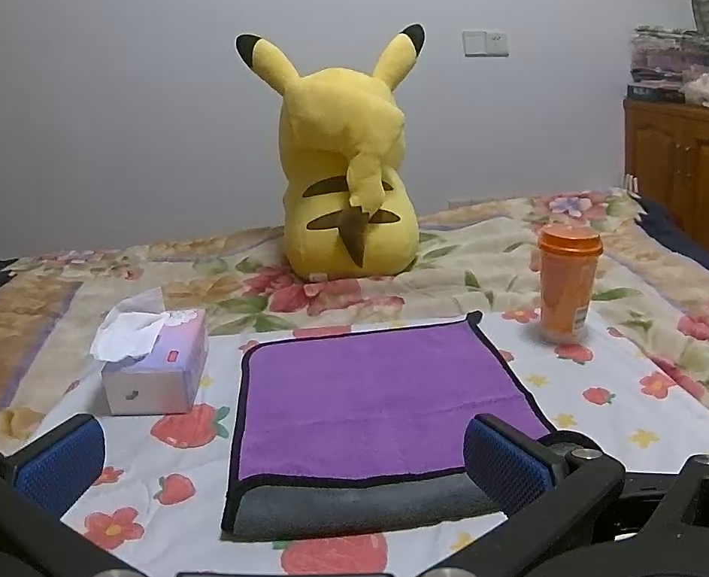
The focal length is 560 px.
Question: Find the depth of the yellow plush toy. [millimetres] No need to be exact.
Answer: 912

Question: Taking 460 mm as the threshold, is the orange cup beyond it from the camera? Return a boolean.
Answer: True

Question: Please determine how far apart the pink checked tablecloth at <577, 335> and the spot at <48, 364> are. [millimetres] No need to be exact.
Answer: No pink checked tablecloth in view.

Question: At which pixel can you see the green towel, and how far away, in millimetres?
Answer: Green towel not visible.

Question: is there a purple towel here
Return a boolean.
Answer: True

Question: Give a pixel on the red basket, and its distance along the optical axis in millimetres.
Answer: Not in the image.

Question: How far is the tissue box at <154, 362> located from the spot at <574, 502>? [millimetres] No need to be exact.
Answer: 522

